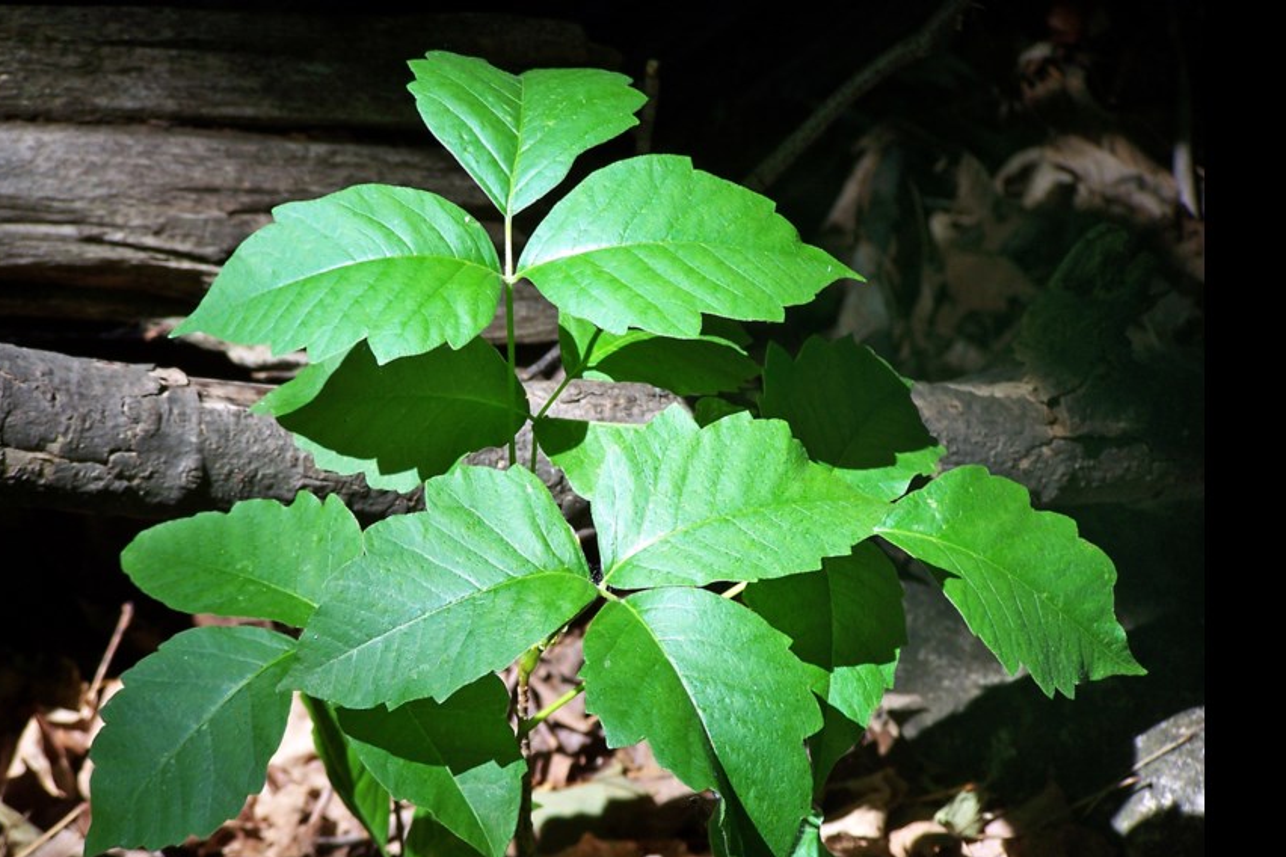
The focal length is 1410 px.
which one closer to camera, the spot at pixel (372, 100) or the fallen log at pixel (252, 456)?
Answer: fallen log at pixel (252, 456)
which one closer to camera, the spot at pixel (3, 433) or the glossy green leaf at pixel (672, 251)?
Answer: glossy green leaf at pixel (672, 251)
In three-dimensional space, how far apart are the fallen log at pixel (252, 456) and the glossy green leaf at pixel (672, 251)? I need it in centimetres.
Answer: 20.9
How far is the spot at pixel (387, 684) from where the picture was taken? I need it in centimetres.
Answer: 36.0
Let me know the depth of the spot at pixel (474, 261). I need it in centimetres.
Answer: 40.0
